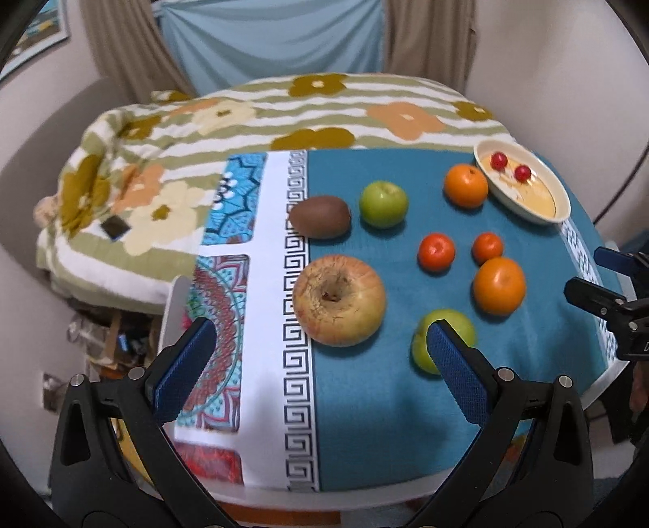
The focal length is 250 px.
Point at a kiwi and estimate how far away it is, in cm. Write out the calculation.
Position in the image: (319, 217)
Edge pixels: (289, 217), (351, 217)
Size in pixels = 351 - 289 = 62 px
Physical size ≈ 6.4 cm
Distance = focal length * physical size / size in pixels = 250 * 6.4 / 62 = 25.8 cm
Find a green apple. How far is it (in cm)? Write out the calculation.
Position in the image: (384, 200)
Edge pixels: (361, 195), (405, 214)
Size in pixels = sqrt((405 - 361)^2 + (214 - 195)^2) = 48 px
Physical size ≈ 5.0 cm
Distance = focal length * physical size / size in pixels = 250 * 5.0 / 48 = 26.0 cm
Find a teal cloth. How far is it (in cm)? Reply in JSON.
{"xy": [390, 424], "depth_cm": 16.2}
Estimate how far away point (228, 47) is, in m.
1.032
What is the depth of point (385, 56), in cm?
112.7
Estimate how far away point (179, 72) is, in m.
1.038
